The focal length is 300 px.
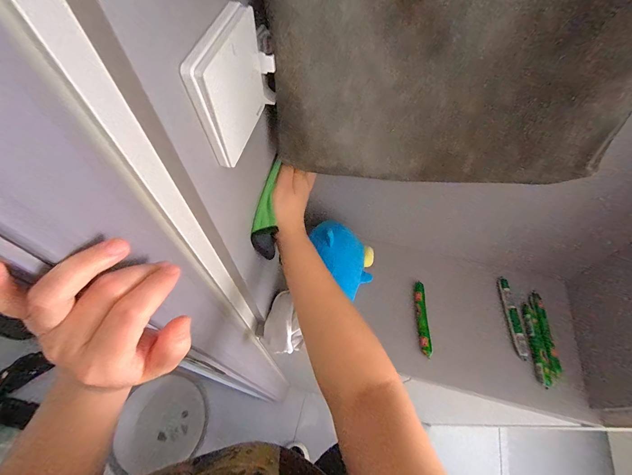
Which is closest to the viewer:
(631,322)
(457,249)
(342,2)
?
(342,2)

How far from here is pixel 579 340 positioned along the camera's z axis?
531 millimetres

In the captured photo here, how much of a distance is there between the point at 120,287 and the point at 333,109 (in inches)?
9.56

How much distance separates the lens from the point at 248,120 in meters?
0.266

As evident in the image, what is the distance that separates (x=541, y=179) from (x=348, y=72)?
0.748ft

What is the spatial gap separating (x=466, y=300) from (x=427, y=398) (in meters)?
0.873

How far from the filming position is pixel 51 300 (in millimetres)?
159

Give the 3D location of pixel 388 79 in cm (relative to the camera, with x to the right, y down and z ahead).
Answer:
(6.9, -15.2, 28.8)

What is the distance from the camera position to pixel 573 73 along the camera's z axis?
0.248 meters

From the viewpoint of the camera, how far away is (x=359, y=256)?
0.549m

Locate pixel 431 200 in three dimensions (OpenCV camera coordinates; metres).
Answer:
(0.248, -0.080, 0.645)

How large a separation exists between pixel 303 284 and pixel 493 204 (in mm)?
446

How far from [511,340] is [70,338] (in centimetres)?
63.0

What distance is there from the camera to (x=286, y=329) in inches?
19.60

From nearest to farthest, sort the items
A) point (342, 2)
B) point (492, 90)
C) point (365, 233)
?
point (342, 2) < point (492, 90) < point (365, 233)

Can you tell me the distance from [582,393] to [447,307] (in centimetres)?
24.1

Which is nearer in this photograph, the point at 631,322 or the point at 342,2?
the point at 342,2

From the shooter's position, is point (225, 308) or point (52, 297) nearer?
point (52, 297)

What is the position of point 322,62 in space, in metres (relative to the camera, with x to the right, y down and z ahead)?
(0.006, -0.155, 0.266)

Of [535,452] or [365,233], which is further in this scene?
[535,452]

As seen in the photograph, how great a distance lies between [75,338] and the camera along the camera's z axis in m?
0.174

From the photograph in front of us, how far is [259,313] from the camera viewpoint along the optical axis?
0.504 meters

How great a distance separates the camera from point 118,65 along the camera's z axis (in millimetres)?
155
